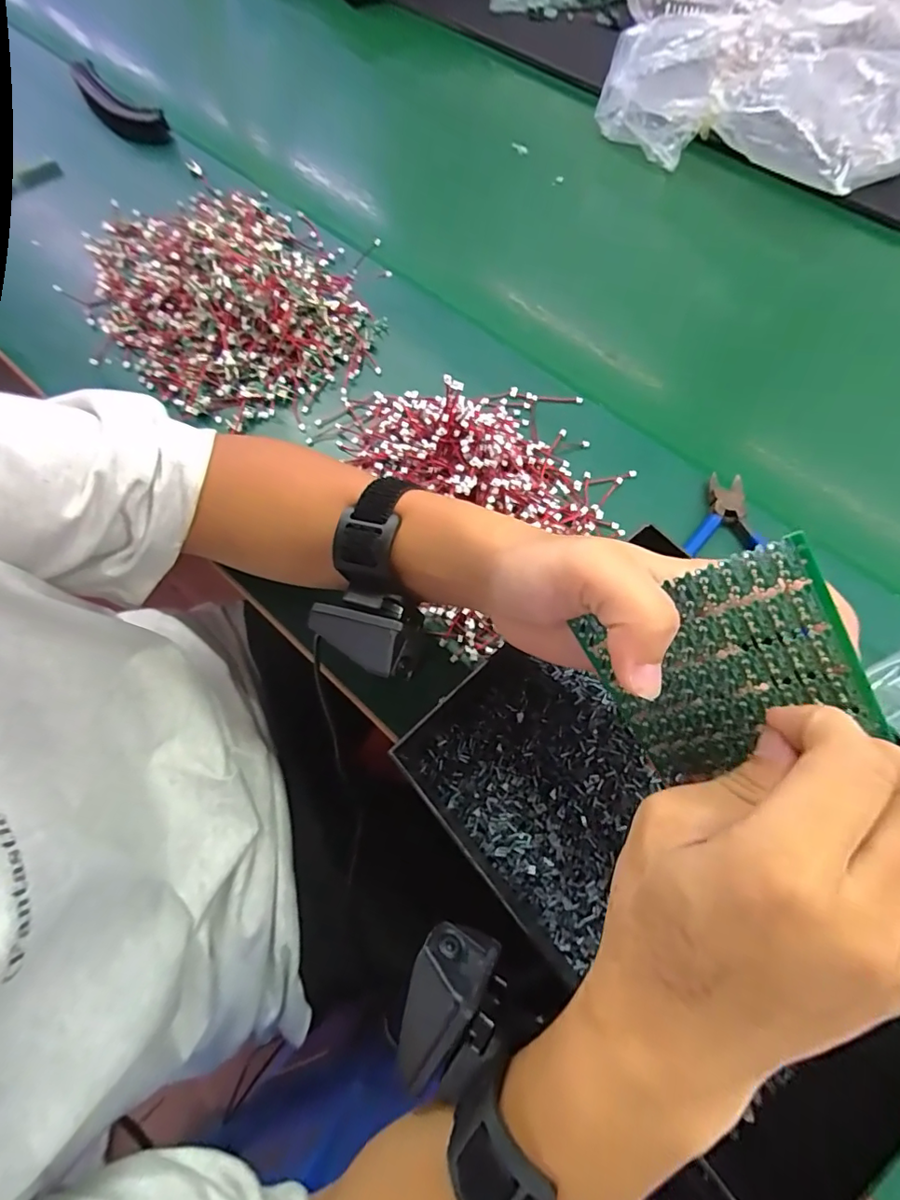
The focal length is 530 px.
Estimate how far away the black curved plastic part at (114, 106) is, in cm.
57.3
